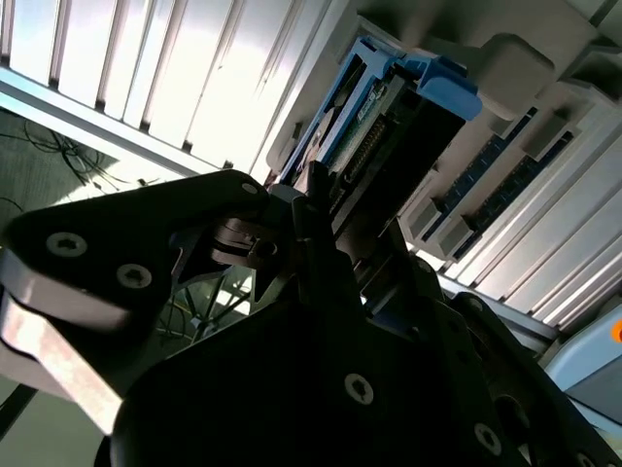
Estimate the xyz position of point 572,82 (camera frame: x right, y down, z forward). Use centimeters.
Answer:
(19.4, -11.0, 28.0)

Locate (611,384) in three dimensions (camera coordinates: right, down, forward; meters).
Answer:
(0.337, 0.171, 0.425)

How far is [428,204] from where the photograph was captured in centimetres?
34.9

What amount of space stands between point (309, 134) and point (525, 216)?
23.8cm

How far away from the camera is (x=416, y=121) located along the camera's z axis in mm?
112

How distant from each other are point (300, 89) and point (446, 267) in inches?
9.07

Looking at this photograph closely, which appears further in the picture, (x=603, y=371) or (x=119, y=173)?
(x=119, y=173)

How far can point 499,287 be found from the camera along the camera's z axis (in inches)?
15.95

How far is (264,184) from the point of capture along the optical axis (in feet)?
1.179

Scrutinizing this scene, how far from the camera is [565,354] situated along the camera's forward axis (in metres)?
0.406

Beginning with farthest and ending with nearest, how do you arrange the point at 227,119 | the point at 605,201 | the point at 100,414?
the point at 605,201 > the point at 227,119 > the point at 100,414

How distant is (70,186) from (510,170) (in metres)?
1.377

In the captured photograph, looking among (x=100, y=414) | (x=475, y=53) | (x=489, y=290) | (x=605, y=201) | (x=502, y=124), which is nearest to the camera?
(x=100, y=414)

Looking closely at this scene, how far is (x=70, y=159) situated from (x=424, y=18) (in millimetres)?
1293

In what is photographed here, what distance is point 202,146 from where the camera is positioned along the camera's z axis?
34.4cm

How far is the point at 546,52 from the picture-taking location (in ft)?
0.943

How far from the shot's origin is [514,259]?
387mm

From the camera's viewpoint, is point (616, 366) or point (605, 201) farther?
point (616, 366)

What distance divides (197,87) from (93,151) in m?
1.099

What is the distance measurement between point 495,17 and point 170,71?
0.830 ft

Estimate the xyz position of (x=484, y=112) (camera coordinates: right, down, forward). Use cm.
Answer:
(14.2, -9.7, 31.0)

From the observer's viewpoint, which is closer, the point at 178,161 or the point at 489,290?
the point at 178,161

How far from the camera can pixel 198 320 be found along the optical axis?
3.622 feet
